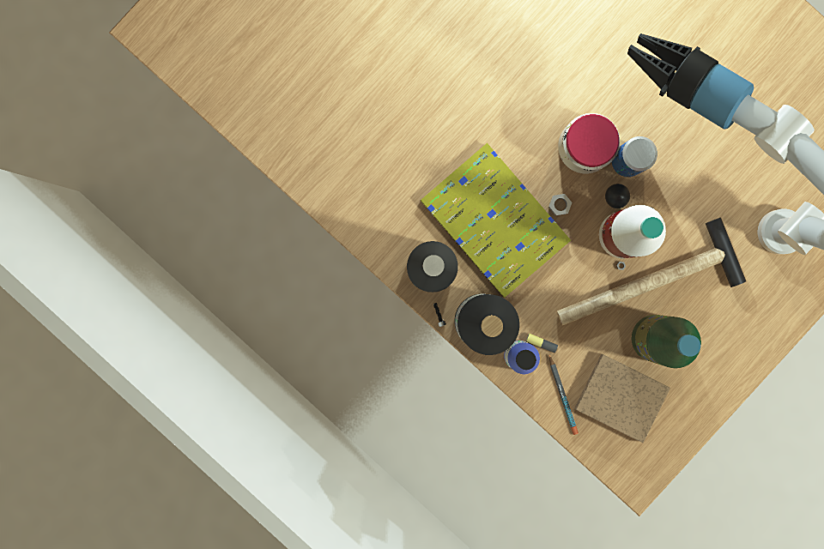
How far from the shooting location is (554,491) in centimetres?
311.1

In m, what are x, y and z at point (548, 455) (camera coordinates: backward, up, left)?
(-3.112, -0.378, -0.284)

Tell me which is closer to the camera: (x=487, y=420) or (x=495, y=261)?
(x=495, y=261)

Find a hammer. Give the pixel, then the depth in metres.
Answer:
(665, 276), 2.373 metres

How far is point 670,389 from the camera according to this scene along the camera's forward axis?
7.864 feet

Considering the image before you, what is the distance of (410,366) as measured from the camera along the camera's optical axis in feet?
10.214

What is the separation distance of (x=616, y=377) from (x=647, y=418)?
8.1 cm

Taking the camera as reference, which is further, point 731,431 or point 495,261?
point 731,431

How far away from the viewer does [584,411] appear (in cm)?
237.2

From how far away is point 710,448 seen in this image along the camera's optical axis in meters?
3.112

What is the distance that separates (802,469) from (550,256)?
103.7 centimetres

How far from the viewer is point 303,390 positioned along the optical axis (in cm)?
311.3

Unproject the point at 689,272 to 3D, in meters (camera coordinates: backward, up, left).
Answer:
(-2.375, 0.003, -0.442)

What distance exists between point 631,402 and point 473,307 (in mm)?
377

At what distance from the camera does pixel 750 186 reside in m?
2.399

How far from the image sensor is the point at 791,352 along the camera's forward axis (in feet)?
10.216

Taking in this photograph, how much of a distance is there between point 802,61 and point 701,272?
37.7 centimetres

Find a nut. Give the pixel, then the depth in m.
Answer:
(554, 209), 2.382 m

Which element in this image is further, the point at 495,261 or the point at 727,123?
the point at 495,261
